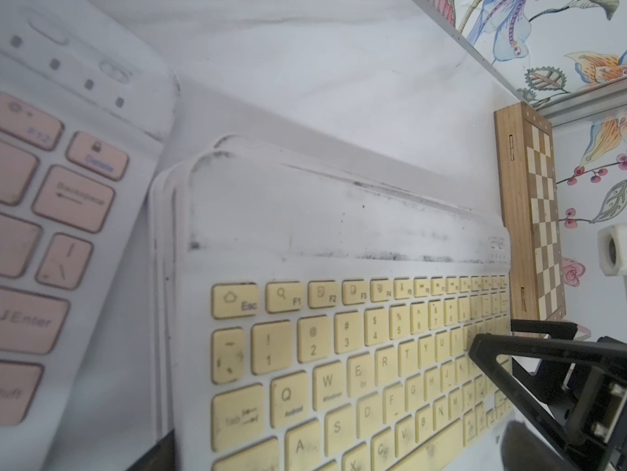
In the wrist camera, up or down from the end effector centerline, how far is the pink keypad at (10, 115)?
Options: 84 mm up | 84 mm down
84 mm up
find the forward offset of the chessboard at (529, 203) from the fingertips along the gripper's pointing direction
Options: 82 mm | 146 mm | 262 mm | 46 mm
262 mm
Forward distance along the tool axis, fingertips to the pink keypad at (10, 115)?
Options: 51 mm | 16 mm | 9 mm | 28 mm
28 mm
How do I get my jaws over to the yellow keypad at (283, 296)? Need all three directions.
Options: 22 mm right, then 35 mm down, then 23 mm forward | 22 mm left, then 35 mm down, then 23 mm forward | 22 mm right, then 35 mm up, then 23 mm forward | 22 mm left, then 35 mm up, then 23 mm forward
22 mm left, then 35 mm up, then 23 mm forward
